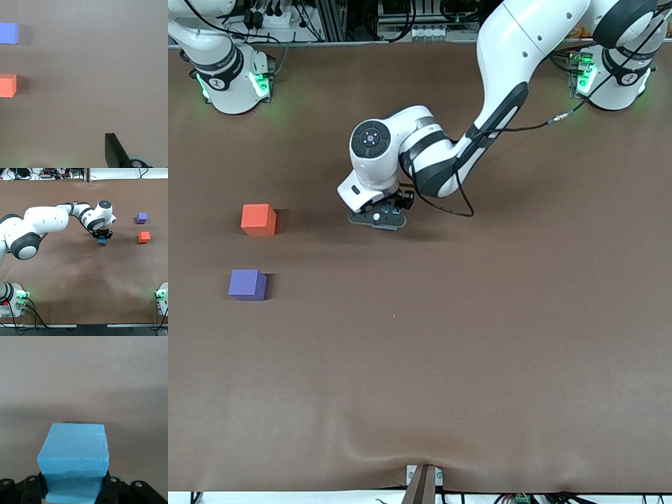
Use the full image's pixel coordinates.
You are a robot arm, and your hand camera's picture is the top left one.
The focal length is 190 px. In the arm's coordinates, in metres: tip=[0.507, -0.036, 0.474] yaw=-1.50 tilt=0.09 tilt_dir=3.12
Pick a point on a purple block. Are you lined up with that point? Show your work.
Purple block: pixel (6, 33)
Going straight down, the gripper lands at: (57, 56)
Error right in the image: about -0.149 m
Error up in the image: about 0.077 m
Image right, in the arm's axes = (cos(yaw), sin(yaw)) = (cos(-1.50), sin(-1.50)) = (0.071, -0.997)
Image up, in the arm's axes = (-sin(yaw), cos(yaw)) = (0.997, 0.071)
Move = error right * image right + error up * image up = -0.149 * (0.071, -0.997) + 0.077 * (0.997, 0.071) = (0.066, 0.154) m
New position = tip + move = (0.507, -0.036) + (0.066, 0.154) = (0.573, 0.118) m
Distance to move = sqrt(0.066^2 + 0.154^2) = 0.168 m
Lined up (within 0.02 m)? 0.168 >= 0.02, so no
